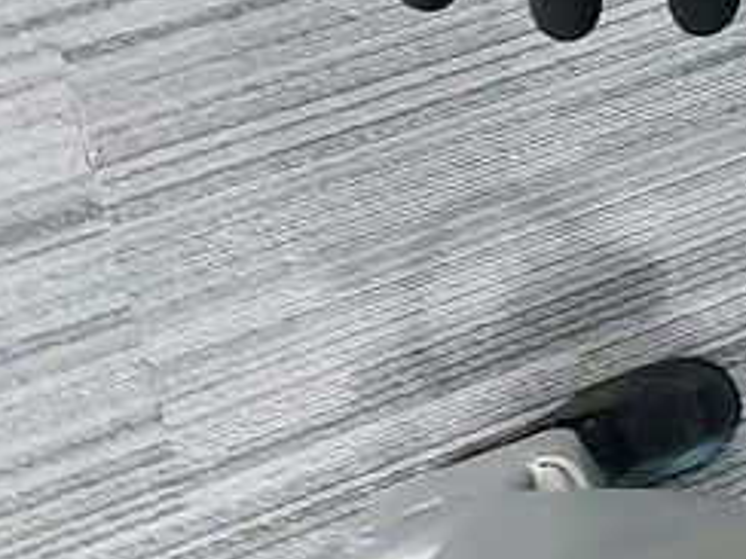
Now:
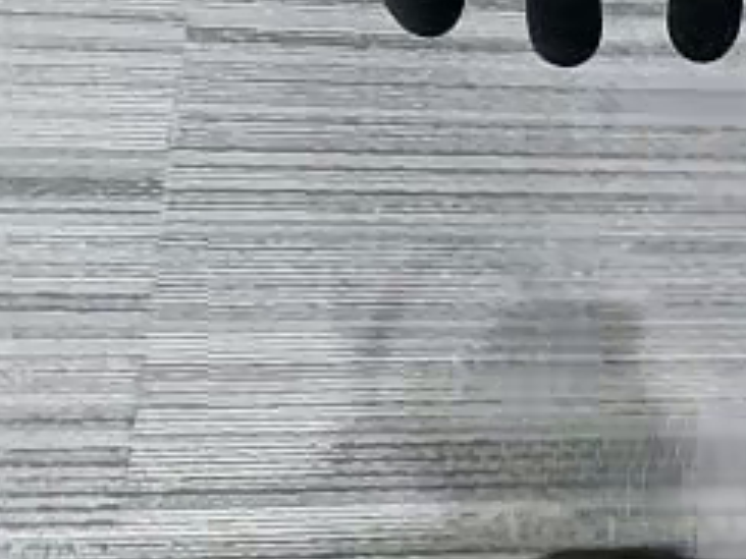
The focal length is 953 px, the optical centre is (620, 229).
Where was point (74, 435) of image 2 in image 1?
[112, 446]
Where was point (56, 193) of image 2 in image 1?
[4, 244]
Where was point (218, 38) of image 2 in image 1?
[96, 52]
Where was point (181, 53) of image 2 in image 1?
[65, 78]
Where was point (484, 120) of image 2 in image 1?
[374, 45]
